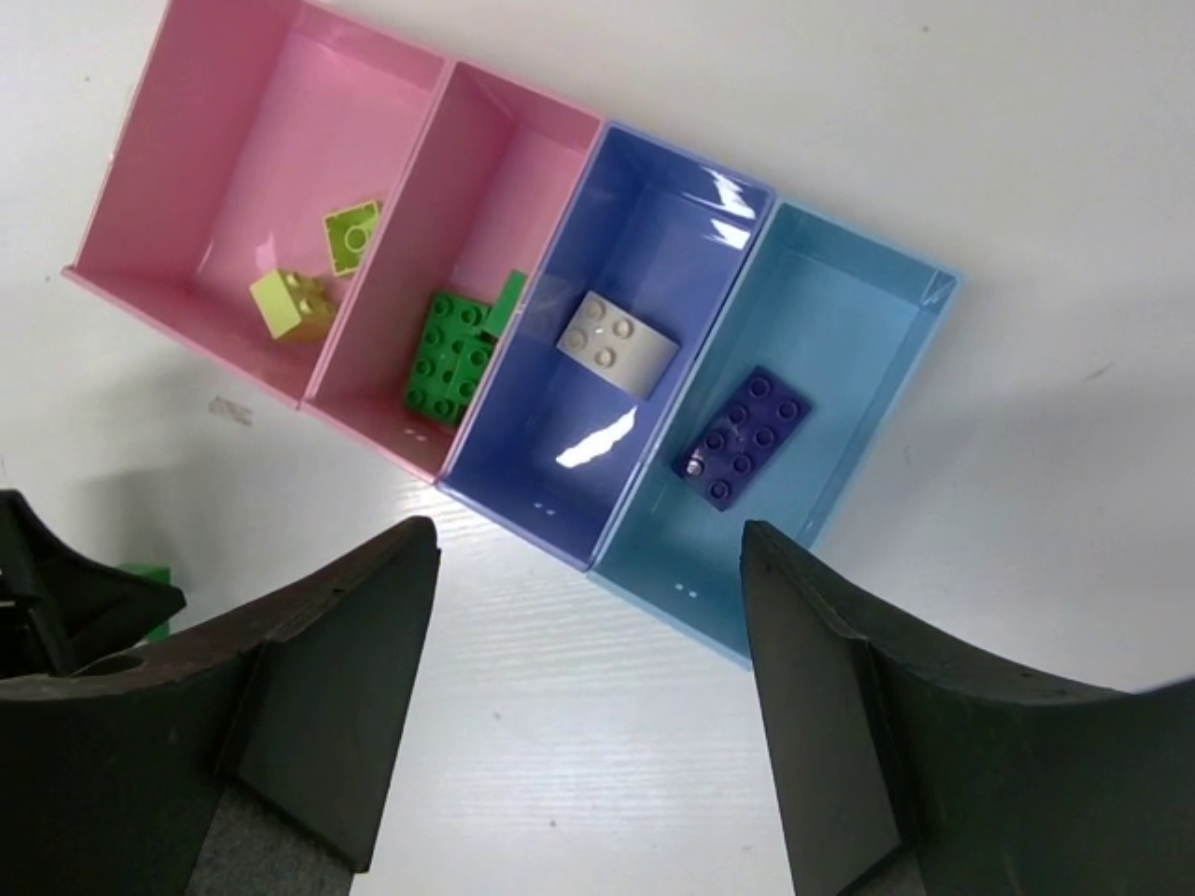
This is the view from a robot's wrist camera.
Input: If the light blue tray near (831,308) were pushed directly toward the centre of the photo, which way would it move in the image, right or left?
Options: left | right
Output: left
Input: Relative to the green lego near (350,224), is steering to the right a move toward or away from it?
Options: away from | toward
Output: away from
Input: Counting items across the picture from one side, which side, left or right, should you count from for the dark blue lego near (760,415) to be counted after the green lego near (350,224)?
Options: left | right
Output: left
Input: Which way should the light blue tray near (831,308) slide to get farther from the centre of the photo, right or left?
Options: left | right
Output: right
